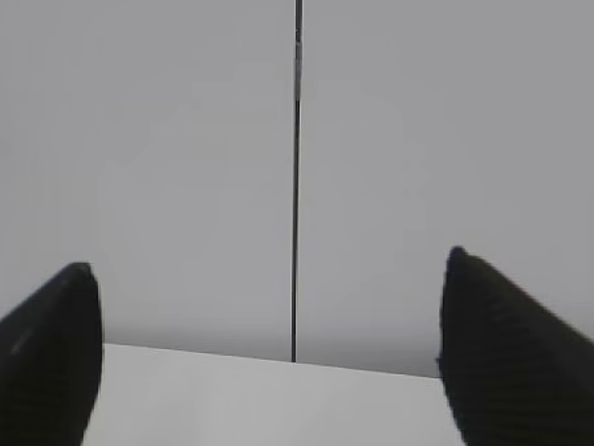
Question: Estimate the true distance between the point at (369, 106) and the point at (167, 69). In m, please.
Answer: 0.157 metres

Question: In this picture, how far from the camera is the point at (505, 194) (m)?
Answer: 0.514 metres

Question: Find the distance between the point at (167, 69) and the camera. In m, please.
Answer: 0.489 metres

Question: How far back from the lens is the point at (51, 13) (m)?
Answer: 0.477 metres

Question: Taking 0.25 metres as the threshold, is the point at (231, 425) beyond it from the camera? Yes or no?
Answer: yes

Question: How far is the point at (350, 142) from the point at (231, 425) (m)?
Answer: 0.234 metres

